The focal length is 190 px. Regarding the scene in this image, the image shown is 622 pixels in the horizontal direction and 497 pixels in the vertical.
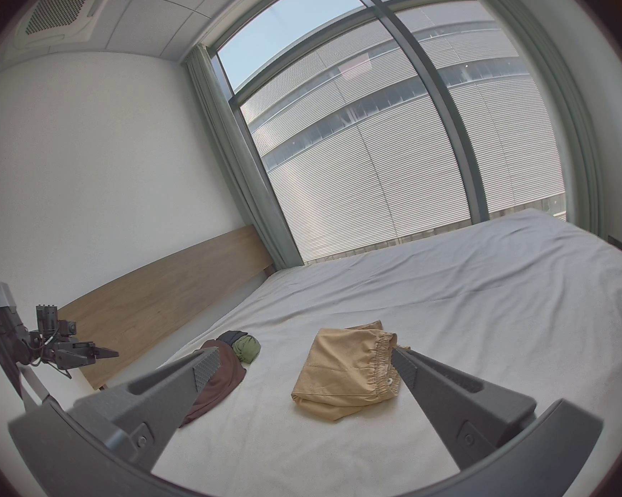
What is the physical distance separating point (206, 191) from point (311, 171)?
850 mm

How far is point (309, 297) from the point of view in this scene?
900 millimetres

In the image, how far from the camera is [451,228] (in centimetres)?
110.7

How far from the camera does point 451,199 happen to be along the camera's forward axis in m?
1.059

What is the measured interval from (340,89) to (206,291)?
5.452ft

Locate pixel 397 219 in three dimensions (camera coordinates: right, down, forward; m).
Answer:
(0.610, -0.209, 1.241)

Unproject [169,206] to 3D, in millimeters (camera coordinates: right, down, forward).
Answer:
(-945, -292, 1045)

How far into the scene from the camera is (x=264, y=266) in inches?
60.67

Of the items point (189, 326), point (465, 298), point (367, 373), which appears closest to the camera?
point (367, 373)

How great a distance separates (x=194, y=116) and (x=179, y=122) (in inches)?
8.54

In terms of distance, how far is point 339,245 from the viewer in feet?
4.805

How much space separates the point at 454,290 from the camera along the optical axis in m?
0.504

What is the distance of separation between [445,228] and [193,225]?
176.5 centimetres

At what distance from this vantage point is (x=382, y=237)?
131.8cm

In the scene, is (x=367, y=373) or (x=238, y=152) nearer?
(x=367, y=373)

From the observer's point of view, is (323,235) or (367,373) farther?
(323,235)

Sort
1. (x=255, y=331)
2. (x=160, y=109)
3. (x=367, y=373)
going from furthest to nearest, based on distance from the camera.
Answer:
1. (x=160, y=109)
2. (x=255, y=331)
3. (x=367, y=373)

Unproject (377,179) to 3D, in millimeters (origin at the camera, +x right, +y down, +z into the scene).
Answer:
(462, -477, 1215)

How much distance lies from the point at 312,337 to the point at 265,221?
110.9cm

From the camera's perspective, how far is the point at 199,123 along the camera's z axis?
1.379 meters

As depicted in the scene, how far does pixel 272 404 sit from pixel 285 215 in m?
1.383

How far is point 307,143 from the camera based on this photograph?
132.6 cm

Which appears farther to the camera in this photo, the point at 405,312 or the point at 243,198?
the point at 243,198
